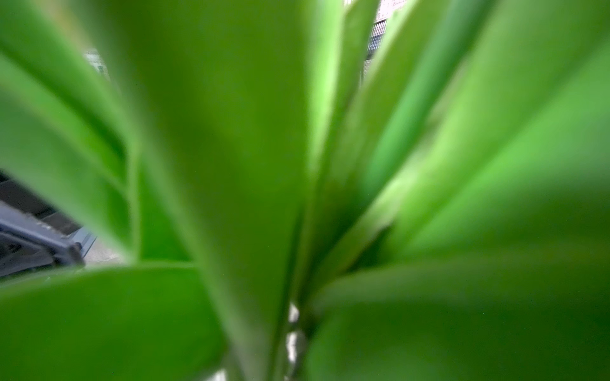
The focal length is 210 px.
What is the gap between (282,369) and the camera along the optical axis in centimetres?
7.0

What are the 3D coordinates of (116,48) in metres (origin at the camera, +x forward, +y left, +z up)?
(0.035, 0.030, 0.021)

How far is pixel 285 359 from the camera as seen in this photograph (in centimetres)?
7.0

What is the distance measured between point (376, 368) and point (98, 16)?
0.092 m

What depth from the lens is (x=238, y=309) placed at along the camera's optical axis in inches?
2.56

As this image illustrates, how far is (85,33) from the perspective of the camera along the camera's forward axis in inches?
1.31

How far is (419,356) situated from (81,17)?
3.89 inches

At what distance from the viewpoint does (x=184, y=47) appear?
1.52 inches

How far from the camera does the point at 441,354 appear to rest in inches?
2.17

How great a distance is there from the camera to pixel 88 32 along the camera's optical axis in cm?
3.3

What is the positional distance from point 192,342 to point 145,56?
0.227 ft

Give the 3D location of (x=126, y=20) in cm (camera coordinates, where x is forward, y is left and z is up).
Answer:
(3.4, 2.8, 2.5)

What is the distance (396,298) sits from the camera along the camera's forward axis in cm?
6.0

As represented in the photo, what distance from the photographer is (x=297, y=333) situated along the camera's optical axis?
0.073 meters

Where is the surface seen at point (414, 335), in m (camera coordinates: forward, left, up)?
(0.059, -0.031, -0.038)
